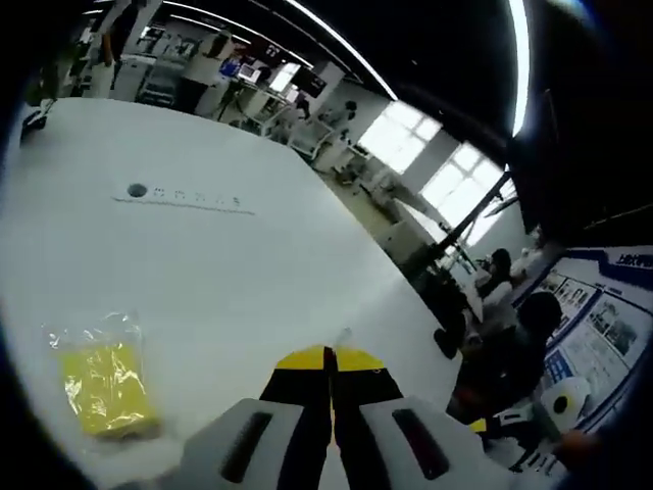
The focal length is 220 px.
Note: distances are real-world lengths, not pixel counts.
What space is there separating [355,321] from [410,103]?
229.94 inches

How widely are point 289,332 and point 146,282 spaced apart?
0.673ft

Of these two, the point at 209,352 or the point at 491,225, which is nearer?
the point at 209,352

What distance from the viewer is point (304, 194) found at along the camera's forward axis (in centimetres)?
68.2

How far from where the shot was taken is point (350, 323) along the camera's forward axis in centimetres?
37.3

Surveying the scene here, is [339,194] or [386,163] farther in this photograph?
[386,163]

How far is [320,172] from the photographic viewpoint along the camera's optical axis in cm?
415.7

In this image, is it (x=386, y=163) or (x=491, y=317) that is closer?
(x=491, y=317)

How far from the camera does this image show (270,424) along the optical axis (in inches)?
1.76

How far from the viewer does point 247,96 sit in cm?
375.9

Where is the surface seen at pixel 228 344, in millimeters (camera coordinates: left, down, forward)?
(119, 115, 213)

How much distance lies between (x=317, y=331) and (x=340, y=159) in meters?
4.54

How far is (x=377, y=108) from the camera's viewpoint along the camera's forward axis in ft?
16.16

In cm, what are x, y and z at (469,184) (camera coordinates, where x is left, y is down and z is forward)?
(-298.4, -131.4, 379.8)

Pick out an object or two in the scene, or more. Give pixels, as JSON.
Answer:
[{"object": "smaller yellow block", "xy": [104, 386]}]

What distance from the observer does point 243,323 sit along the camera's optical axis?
0.25 metres

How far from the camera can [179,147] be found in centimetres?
42.4

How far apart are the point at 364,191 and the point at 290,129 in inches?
102.73
